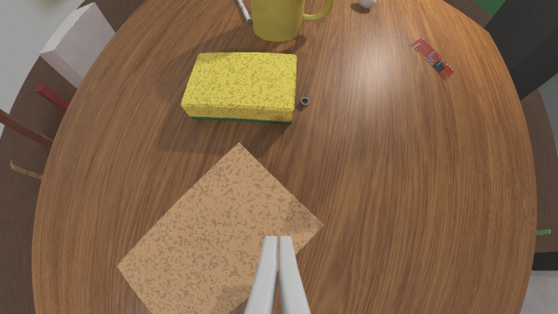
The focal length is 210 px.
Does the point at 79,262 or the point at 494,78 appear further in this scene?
the point at 494,78

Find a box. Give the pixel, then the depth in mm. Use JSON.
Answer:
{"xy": [215, 239], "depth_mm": 124}

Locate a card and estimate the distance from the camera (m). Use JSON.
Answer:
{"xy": [432, 58], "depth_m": 0.259}

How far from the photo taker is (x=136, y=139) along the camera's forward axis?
20.8cm

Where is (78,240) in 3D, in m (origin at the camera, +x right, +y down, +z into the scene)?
(-0.270, 0.112, 0.166)

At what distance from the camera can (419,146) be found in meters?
0.210

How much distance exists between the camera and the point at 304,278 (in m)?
0.170

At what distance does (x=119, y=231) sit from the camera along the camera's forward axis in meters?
0.176

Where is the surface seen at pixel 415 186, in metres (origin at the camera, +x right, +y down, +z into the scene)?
(0.154, 0.033, 0.196)

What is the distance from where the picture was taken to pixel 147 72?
0.238 m

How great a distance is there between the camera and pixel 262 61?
0.201 metres

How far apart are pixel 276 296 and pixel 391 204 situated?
14.8 cm

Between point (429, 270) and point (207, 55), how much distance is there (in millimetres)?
355

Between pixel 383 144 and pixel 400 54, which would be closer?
pixel 383 144

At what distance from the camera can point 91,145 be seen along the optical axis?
0.205 meters

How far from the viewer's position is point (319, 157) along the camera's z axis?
0.204m

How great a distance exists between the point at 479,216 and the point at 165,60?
0.500 m

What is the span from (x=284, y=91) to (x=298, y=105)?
0.119 feet

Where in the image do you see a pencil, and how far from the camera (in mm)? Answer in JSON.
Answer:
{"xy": [244, 11], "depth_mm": 265}

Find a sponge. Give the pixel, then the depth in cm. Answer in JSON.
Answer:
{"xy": [241, 87], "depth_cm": 19.1}

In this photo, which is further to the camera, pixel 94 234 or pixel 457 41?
pixel 457 41

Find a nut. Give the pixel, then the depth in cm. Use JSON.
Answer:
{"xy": [304, 99], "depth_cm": 22.1}

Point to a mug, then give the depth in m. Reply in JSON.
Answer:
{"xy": [282, 18], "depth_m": 0.214}
